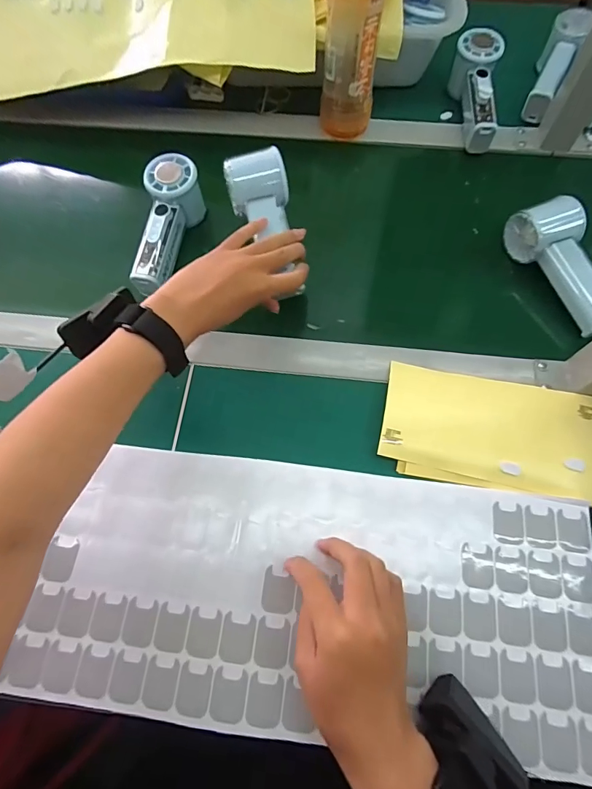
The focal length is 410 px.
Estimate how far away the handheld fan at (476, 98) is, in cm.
54.0
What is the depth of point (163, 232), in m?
0.428
